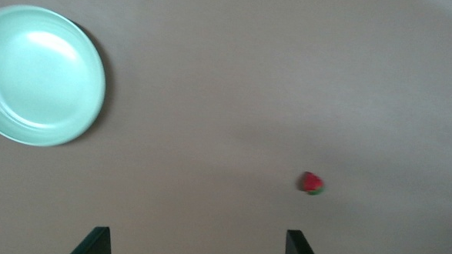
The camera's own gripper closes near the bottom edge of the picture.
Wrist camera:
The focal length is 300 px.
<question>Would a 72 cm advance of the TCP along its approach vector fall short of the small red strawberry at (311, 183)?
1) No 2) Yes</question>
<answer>1</answer>
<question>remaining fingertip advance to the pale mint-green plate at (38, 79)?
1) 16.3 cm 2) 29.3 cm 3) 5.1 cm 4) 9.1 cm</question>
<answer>2</answer>
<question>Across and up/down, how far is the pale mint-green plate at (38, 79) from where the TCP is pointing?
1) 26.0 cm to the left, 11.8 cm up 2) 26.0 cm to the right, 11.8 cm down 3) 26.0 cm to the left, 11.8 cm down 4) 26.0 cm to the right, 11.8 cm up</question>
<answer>1</answer>
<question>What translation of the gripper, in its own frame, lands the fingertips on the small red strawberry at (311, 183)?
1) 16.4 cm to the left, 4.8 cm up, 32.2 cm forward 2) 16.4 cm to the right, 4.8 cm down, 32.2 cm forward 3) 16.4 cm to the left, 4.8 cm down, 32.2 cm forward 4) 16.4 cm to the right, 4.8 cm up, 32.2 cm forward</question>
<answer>2</answer>
